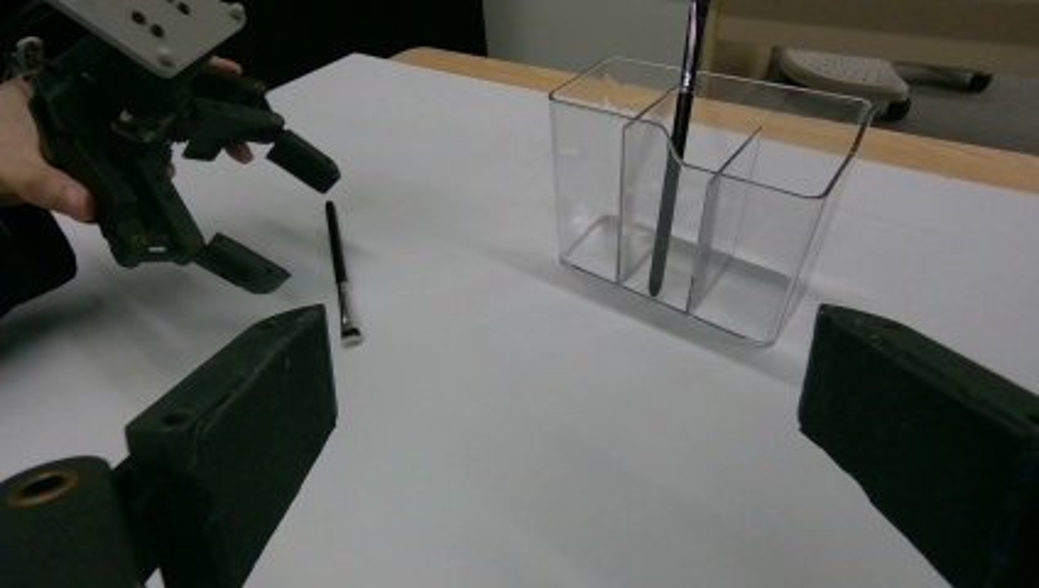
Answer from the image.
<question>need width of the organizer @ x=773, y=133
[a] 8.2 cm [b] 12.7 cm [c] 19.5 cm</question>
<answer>[b]</answer>
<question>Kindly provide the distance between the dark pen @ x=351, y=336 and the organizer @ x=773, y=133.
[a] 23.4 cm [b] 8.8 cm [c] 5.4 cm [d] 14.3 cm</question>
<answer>[a]</answer>
